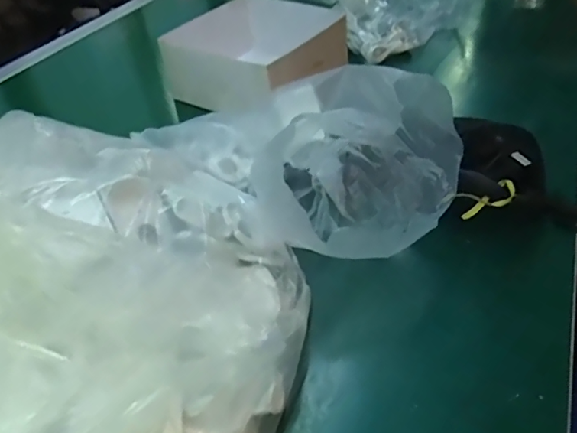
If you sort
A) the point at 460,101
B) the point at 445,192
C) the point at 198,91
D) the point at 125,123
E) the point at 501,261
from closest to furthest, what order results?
the point at 445,192, the point at 501,261, the point at 198,91, the point at 460,101, the point at 125,123

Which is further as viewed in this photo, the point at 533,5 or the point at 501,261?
the point at 533,5

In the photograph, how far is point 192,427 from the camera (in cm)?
34.6

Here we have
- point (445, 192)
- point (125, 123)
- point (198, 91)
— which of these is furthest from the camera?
point (125, 123)

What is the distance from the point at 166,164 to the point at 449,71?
0.65 m

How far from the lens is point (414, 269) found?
56.3 centimetres

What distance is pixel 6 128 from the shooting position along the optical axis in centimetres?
49.4

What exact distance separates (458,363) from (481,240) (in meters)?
0.17

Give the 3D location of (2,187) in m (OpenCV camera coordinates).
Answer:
(-0.216, -0.022, 0.394)

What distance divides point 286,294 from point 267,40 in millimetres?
569

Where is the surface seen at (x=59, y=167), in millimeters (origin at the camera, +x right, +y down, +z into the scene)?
(-209, -45, 473)

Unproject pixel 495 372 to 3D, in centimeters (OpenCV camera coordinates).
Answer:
(25.0, 18.8, 58.3)

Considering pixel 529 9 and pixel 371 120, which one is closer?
pixel 371 120

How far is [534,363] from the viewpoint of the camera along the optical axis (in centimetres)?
56.9

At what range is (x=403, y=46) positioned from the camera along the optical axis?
84.0 cm

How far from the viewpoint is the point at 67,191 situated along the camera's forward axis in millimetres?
416

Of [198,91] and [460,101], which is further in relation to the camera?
[460,101]

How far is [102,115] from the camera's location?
6.678 feet

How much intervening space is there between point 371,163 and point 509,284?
210 millimetres

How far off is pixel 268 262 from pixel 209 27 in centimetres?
59.6

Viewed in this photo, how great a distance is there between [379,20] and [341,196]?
46.8 cm

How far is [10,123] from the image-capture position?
0.51 meters

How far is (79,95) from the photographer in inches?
78.65
